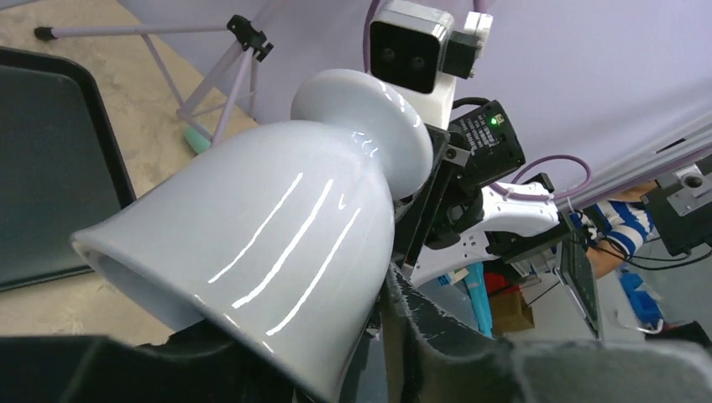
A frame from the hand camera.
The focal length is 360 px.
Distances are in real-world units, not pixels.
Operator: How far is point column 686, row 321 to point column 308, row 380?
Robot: 3147 mm
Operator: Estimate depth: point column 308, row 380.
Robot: 81 mm
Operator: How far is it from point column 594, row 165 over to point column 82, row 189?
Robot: 959 mm
